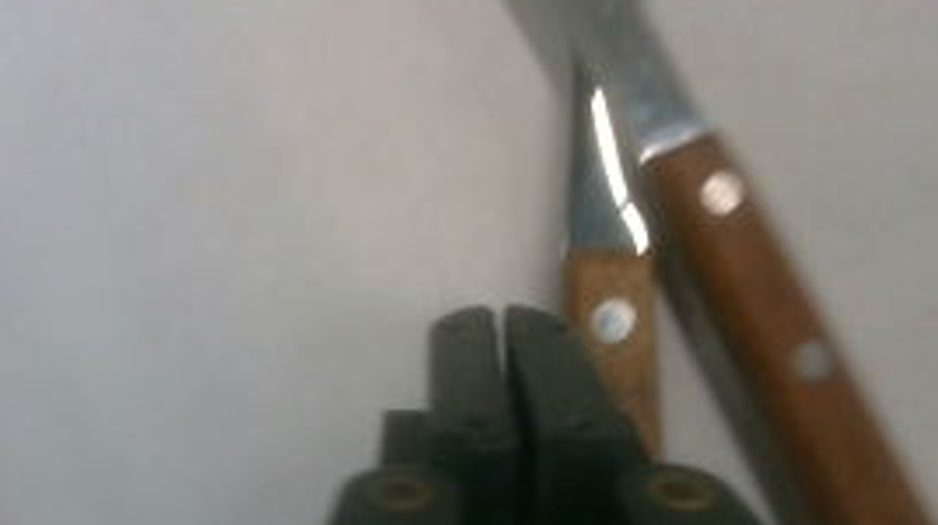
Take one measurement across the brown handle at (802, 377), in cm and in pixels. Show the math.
True span ≈ 1.3 cm
Endpoints: (756, 403), (842, 356)
Span in pixels = √((842 − 756)² + (403 − 356)²) = 98 px
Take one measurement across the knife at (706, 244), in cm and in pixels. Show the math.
True span ≈ 1.6 cm
Endpoints: (667, 266), (762, 213)
Span in pixels = √((762 − 667)² + (266 − 213)²) = 109 px
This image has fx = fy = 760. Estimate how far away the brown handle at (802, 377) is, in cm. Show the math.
Distance from the camera = focal length × true span ÷ span in pixels = 760 × 1.3 ÷ 98 = 10.1 cm
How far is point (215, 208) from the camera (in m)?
0.133
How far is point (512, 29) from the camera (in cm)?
13.1
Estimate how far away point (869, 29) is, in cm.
12.5
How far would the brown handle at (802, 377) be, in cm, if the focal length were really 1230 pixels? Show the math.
Distance from the camera = focal length × true span ÷ span in pixels = 1230 × 1.3 ÷ 98 = 16.3 cm
